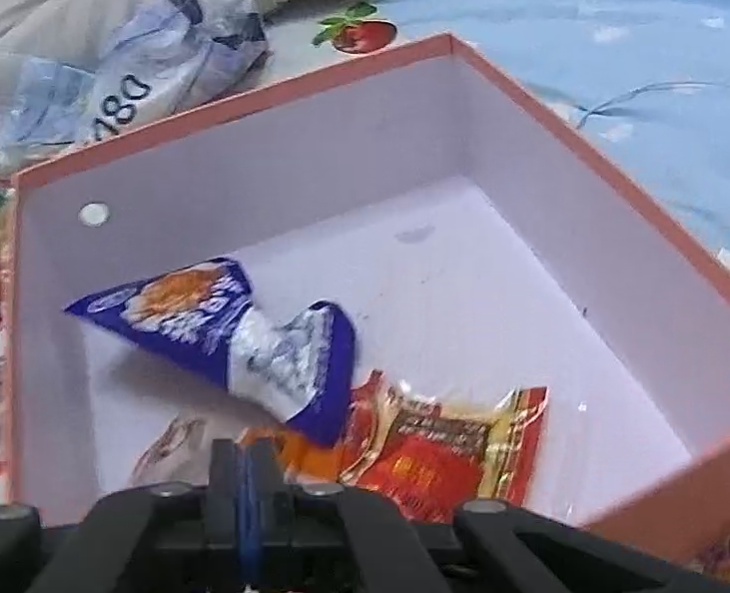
Camera-wise, the point at (23, 100) or the point at (124, 522), which is closer? Answer in JSON. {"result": "point at (124, 522)"}
Camera-to-point at (68, 20) range in inches? Answer in JSON. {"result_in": 27.7}
How far away from the viewer does the point at (67, 476) sit in inches? Answer in JSON. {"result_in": 13.4}
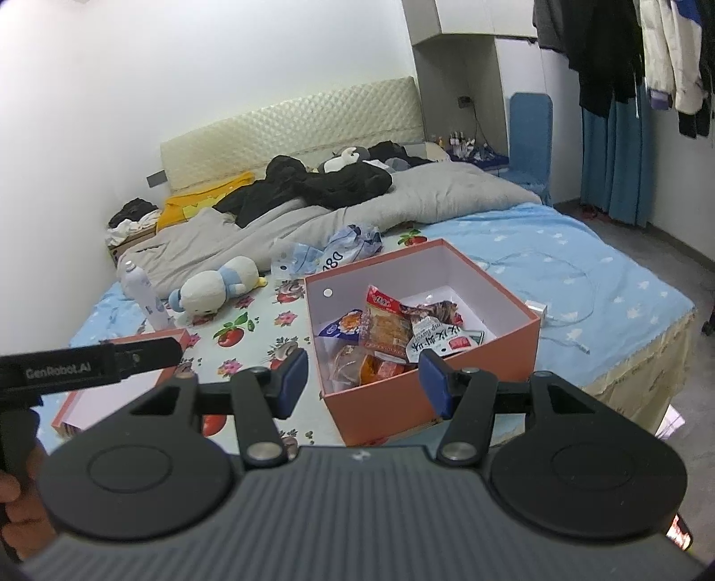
Camera-wise, the point at (116, 120) or the point at (470, 165), which is closer? Answer in JSON. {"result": "point at (470, 165)"}
Camera-to-point at (446, 191) range in inches? Answer in JSON. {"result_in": 41.9}
How far away from the viewer does the point at (511, 254) sit in inches? Answer in JSON. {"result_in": 31.4}
